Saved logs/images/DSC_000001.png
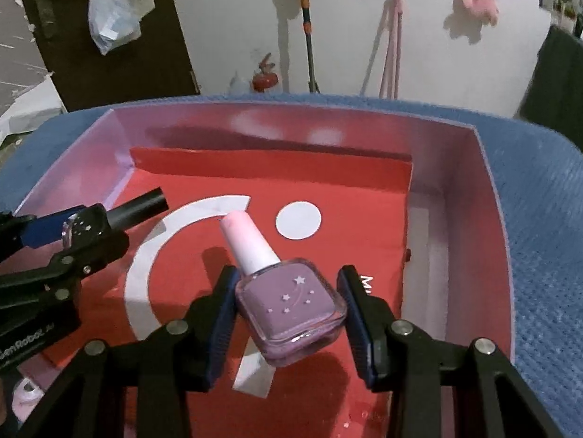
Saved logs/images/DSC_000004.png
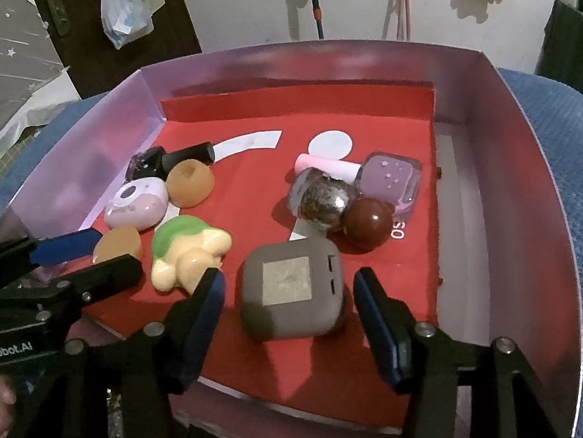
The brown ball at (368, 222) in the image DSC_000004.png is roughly 1 in across.
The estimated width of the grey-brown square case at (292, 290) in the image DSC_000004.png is 2 in.
